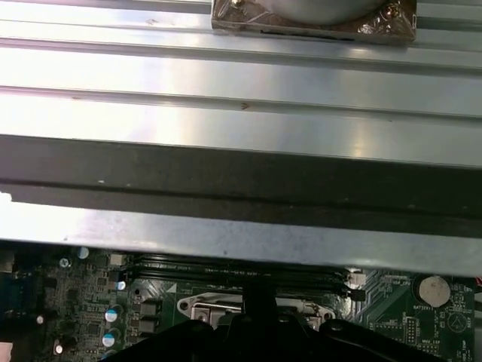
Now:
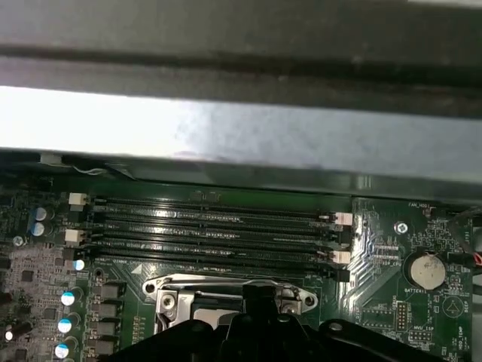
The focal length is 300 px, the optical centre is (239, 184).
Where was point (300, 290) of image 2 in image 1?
[319, 307]
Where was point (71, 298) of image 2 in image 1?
[114, 315]
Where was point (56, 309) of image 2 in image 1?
[99, 325]
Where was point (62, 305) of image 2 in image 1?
[104, 321]
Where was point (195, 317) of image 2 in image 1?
hidden
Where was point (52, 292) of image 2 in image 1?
[94, 310]
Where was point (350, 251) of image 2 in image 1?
[365, 274]
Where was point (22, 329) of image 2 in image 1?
[69, 344]
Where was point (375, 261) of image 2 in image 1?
[386, 280]
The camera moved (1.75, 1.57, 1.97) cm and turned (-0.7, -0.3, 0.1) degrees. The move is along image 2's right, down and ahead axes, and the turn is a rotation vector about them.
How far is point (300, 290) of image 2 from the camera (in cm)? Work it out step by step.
Match in image 1: (319, 307)
Lens distortion: small
Without the rotation = (319, 307) rotated by (0.7, 0.3, -0.1) degrees = (320, 303)
Disparity in x = 320 - 300 = 20 px
Pixels from centre = 320 - 239 = 81 px
Depth = (focal length * move right - pixels from centre * move ahead) / disparity = (300 * 1.75 - 81 * 1.97) / 20 = (525 - 159.57) / 20 = 365.43 / 20 = 18.3 cm
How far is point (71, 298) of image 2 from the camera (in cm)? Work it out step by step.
Match in image 1: (114, 315)
Lens distortion: small
Without the rotation = (114, 315) rotated by (0.7, 0.3, -0.1) degrees = (117, 311)
Disparity in x = 117 - 71 = 46 px
Pixels from centre = 117 - 239 = -122 px
Depth = (focal length * move right - pixels from centre * move ahead) / disparity = (300 * 1.75 - (-122) * 1.97) / 46 = (525 - (-240.34)) / 46 = 765.34 / 46 = 16.6 cm
